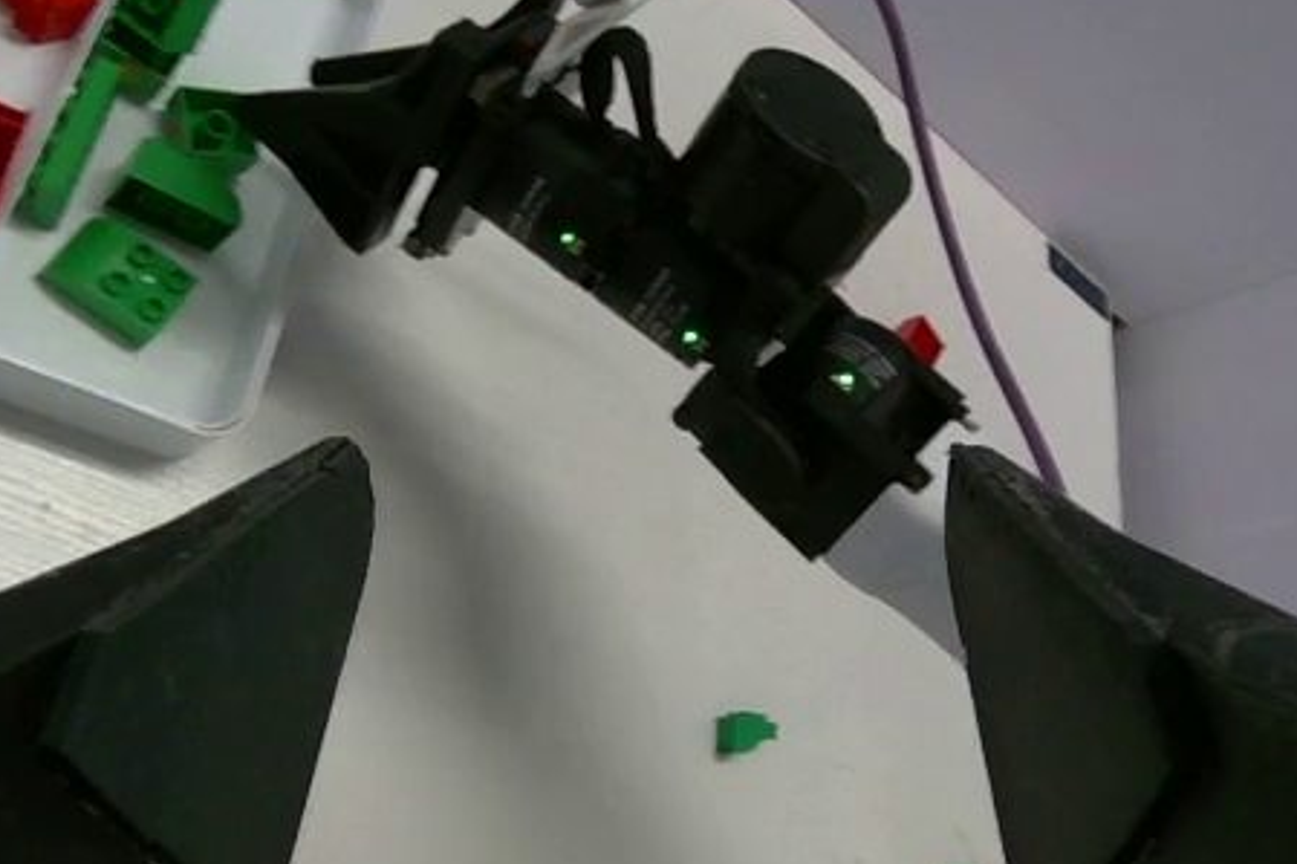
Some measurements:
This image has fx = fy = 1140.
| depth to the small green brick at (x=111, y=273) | 44 centimeters. |
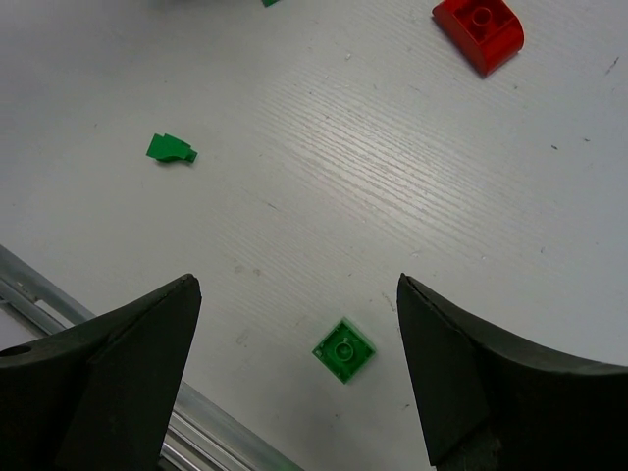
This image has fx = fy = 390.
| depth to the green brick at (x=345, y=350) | 27 centimeters. |
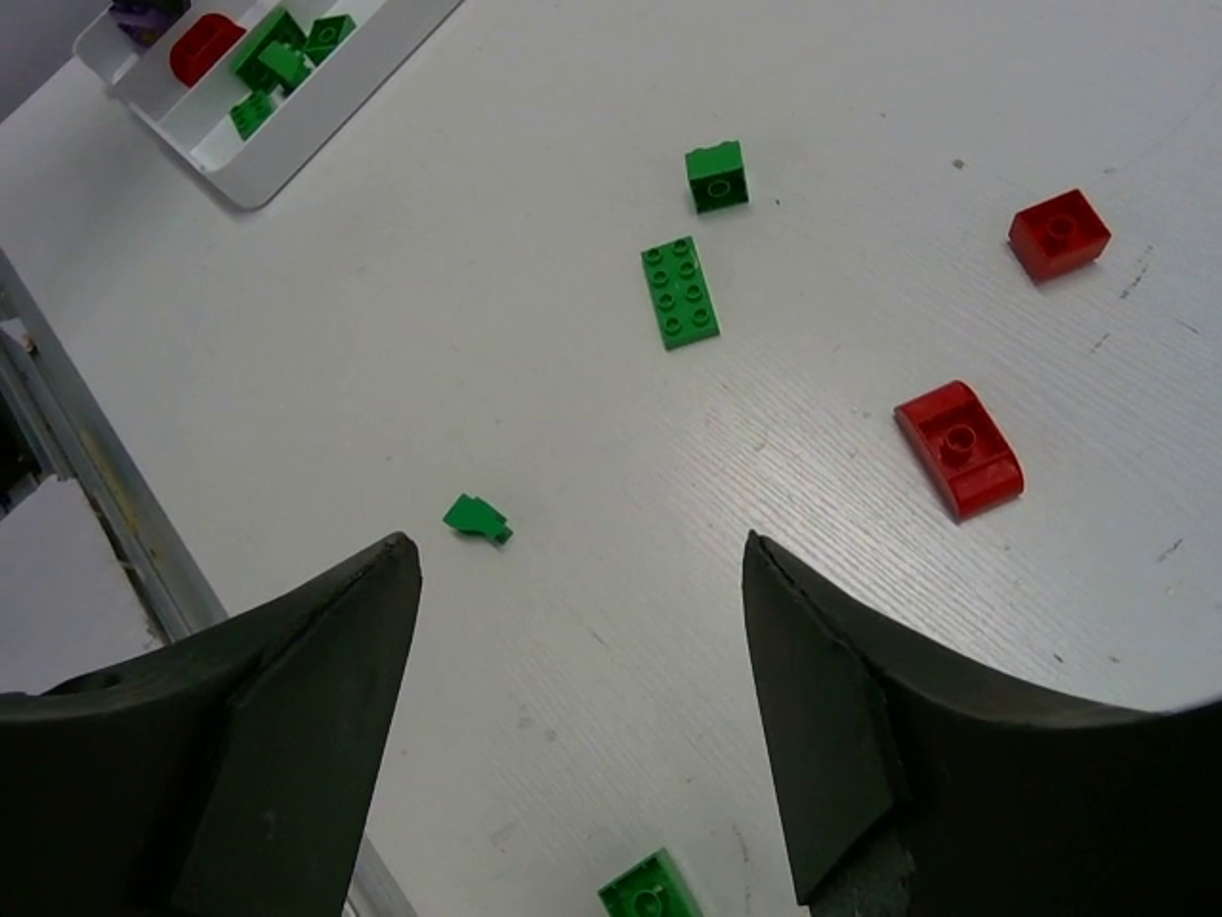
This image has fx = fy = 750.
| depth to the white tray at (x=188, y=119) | 57 centimeters. |
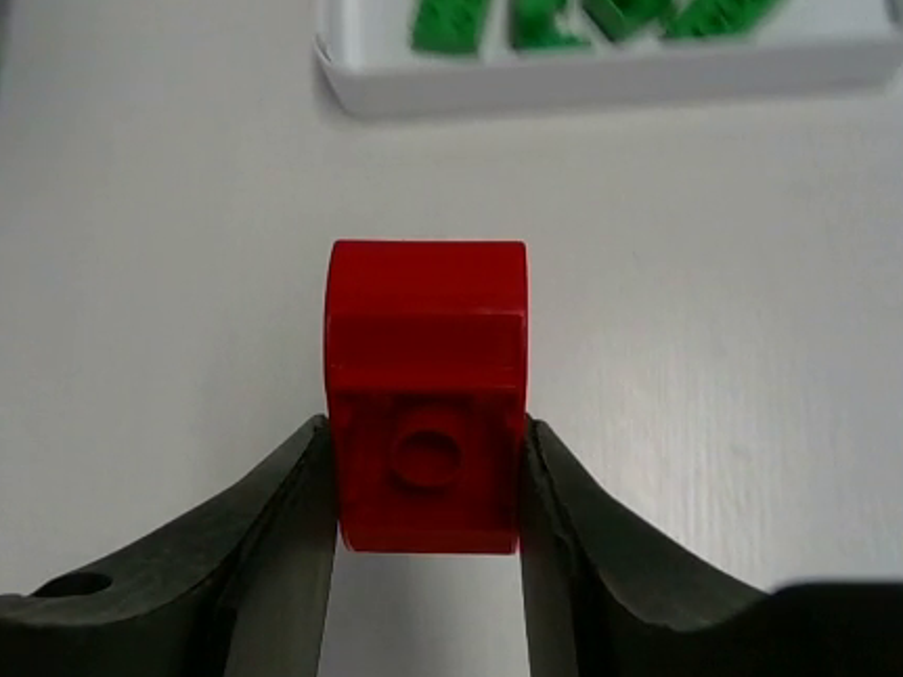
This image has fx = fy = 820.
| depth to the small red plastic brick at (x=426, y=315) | 13 centimeters. |
